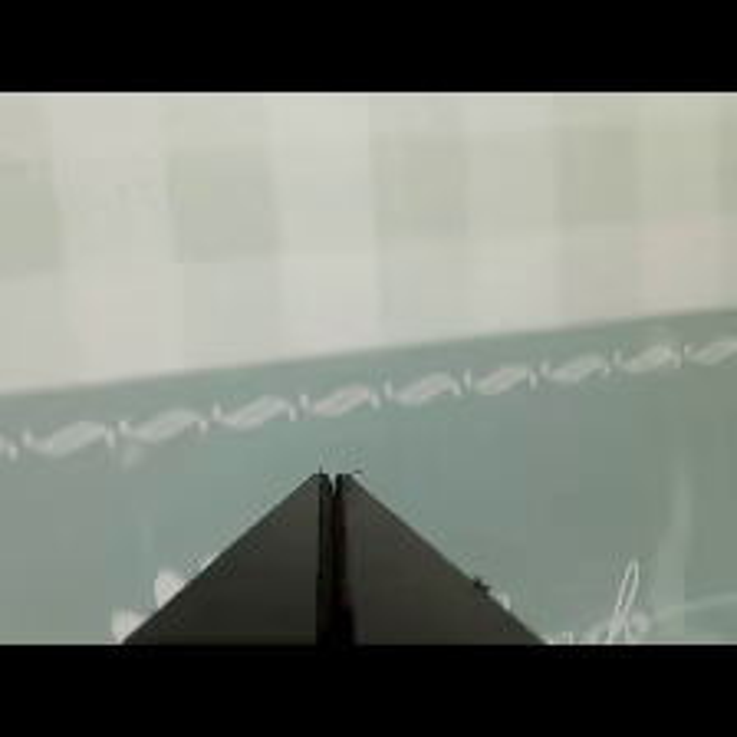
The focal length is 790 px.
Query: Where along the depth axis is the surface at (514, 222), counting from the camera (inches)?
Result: About 12.6in
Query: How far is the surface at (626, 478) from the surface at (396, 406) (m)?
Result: About 0.113m
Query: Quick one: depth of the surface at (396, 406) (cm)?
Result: About 31.8cm
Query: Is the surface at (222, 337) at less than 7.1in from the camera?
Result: No
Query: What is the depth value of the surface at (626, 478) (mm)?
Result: About 348mm
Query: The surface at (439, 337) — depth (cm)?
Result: About 31.9cm
